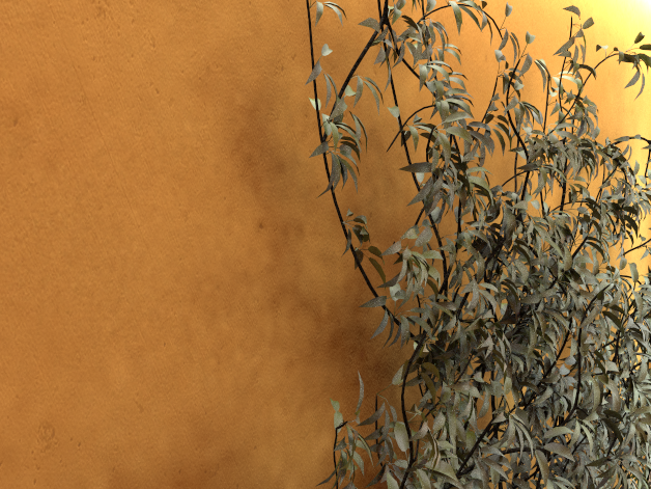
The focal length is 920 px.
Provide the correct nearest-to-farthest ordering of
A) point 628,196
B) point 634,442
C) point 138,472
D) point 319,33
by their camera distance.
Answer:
point 138,472, point 319,33, point 634,442, point 628,196

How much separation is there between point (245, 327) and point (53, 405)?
0.50m

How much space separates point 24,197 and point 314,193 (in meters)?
0.78

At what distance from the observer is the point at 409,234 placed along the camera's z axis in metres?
1.89

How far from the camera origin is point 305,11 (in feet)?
6.95

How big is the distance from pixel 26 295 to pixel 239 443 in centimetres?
62

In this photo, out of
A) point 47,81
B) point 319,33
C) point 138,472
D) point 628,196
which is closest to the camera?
point 47,81

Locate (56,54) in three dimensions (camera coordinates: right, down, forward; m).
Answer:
(-0.46, -0.32, 1.57)

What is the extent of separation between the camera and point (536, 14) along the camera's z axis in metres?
3.10

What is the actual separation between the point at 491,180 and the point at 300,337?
103cm

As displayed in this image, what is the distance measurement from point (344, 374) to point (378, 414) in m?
0.41

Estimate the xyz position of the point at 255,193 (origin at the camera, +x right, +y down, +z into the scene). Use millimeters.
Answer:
(-150, -108, 1974)

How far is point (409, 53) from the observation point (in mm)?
2471

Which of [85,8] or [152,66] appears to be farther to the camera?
[152,66]

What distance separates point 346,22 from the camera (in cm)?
224

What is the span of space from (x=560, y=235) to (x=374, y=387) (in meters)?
0.66

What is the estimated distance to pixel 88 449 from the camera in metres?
1.61

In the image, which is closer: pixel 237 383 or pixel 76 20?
pixel 76 20

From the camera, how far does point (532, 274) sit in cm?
247

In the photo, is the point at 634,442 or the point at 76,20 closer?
the point at 76,20

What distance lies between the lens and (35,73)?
1.54m

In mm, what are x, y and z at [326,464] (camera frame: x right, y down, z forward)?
(1, 524, 2166)

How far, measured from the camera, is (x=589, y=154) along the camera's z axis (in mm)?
2636
